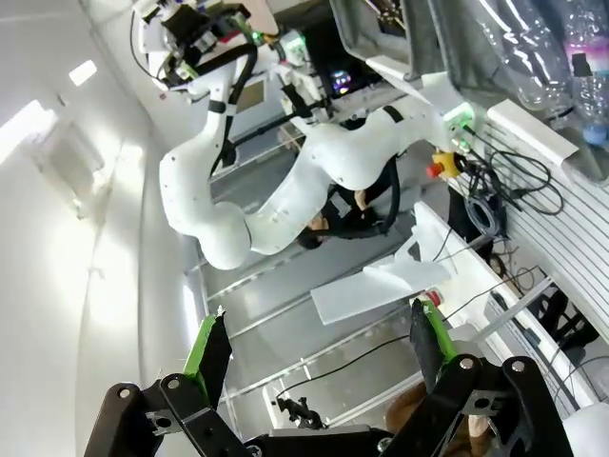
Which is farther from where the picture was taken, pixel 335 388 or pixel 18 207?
pixel 335 388

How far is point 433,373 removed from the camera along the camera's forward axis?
0.110 m

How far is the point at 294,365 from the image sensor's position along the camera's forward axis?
316.5 centimetres

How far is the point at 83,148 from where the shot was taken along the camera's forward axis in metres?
2.631

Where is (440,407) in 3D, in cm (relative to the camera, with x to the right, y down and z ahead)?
(3.6, 4.5, 7.9)

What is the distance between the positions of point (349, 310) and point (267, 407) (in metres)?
2.573

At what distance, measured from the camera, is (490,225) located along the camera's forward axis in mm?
876

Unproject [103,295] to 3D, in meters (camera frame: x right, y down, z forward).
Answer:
(-1.351, 0.405, 2.056)

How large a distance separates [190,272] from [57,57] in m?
2.863

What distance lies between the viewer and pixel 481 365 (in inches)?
3.74

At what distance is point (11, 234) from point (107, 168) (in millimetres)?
1694

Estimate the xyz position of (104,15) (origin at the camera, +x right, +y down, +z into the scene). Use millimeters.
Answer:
(-3022, -3328, 3882)

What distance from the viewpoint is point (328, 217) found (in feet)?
8.144

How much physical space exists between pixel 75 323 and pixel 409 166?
250.8 cm

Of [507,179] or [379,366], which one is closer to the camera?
[507,179]

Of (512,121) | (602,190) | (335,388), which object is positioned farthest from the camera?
(335,388)

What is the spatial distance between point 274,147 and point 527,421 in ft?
16.898

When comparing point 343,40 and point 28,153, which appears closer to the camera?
point 343,40

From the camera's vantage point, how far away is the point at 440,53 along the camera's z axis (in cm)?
46.9

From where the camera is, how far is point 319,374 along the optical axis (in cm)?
307.5

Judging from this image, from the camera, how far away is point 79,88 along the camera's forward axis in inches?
119.46

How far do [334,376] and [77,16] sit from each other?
18.706 ft

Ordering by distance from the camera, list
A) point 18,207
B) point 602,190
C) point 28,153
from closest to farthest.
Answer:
point 602,190 < point 18,207 < point 28,153
